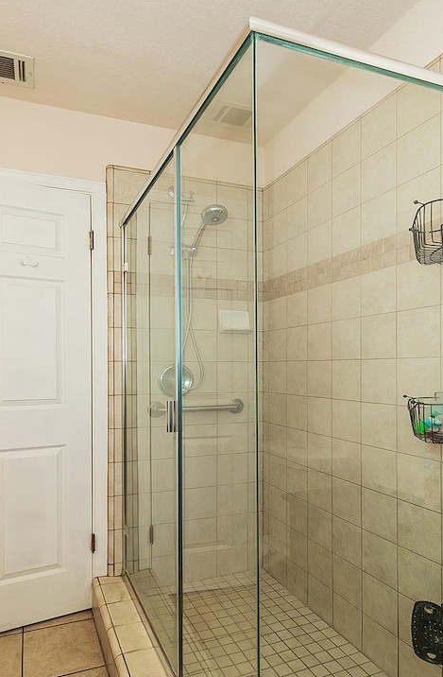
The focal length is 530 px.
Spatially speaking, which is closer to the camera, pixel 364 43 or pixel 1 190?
pixel 364 43

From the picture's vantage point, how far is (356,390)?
1.27 metres

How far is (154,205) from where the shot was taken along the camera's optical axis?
216 centimetres

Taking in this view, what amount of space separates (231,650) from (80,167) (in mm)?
2201

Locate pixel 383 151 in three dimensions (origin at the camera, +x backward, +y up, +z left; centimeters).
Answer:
(-131, 46, -40)

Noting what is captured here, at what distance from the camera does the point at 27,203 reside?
97.9 inches

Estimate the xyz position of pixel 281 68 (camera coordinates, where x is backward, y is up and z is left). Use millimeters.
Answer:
(-1199, 603, -136)

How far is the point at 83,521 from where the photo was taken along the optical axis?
2.55 meters

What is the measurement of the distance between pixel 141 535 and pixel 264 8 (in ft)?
6.93

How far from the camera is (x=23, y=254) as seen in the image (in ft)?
8.06

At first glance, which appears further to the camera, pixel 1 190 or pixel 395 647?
pixel 1 190

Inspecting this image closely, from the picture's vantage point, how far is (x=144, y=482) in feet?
7.40

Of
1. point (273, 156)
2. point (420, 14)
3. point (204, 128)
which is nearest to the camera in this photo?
point (273, 156)

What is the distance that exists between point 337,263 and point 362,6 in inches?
45.7

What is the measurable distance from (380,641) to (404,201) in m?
1.08

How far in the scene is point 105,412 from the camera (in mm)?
2621

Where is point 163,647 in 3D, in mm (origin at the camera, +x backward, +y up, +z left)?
(-1881, -1109, 206)

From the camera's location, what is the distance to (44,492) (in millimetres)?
2476

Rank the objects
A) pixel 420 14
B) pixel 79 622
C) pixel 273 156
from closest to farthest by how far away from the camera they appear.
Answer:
pixel 273 156 < pixel 420 14 < pixel 79 622

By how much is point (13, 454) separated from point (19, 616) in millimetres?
732

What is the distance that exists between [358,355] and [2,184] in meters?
1.91

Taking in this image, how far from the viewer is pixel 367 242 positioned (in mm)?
1273

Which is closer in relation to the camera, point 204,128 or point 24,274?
point 204,128
